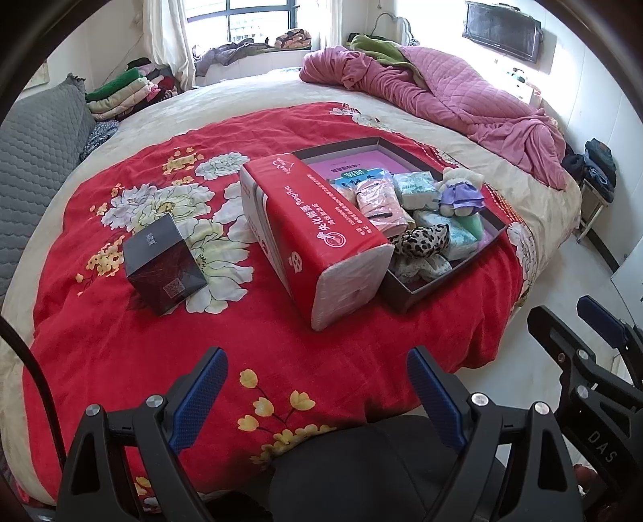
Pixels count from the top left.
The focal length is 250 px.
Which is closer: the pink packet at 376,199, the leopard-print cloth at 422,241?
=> the leopard-print cloth
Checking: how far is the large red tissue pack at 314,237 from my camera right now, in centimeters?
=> about 18 cm
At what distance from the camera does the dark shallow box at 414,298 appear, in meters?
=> about 0.22 m
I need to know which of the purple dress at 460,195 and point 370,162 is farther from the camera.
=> point 370,162
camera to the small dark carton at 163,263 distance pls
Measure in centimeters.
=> about 21 cm
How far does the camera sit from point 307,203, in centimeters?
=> about 20 cm
